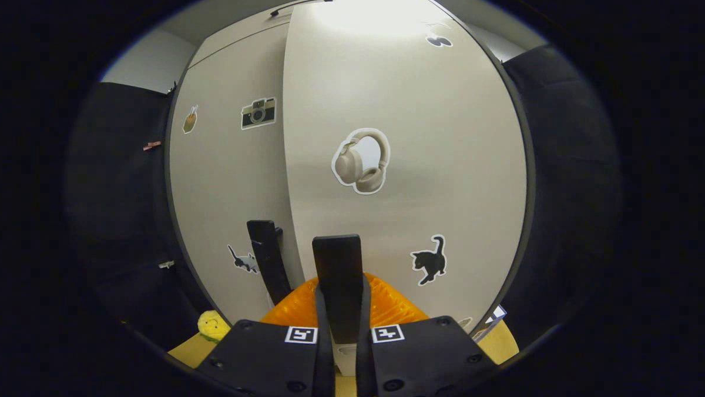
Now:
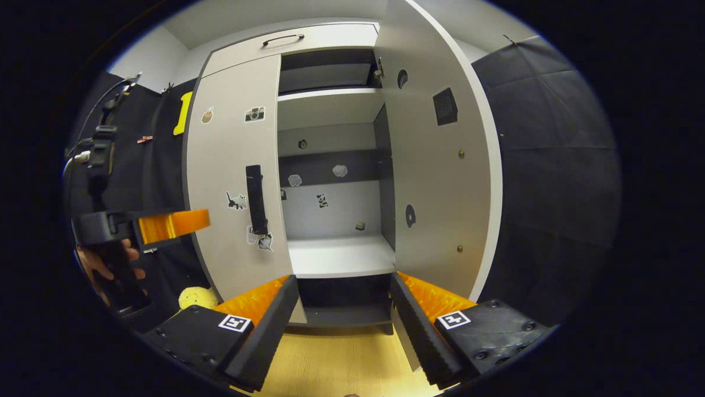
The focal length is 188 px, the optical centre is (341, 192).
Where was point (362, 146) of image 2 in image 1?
hidden
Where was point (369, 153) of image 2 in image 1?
hidden
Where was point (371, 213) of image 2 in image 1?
hidden
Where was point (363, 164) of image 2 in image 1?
hidden
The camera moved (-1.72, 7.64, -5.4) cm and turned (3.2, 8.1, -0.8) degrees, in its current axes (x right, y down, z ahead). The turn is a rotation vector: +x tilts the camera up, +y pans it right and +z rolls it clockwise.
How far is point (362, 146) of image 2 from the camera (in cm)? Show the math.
Match in image 1: hidden, so can't triangulate
Depth by eye ≈ 61.2 cm
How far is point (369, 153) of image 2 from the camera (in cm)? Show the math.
Match in image 1: hidden, so can't triangulate
Depth by eye ≈ 61.3 cm
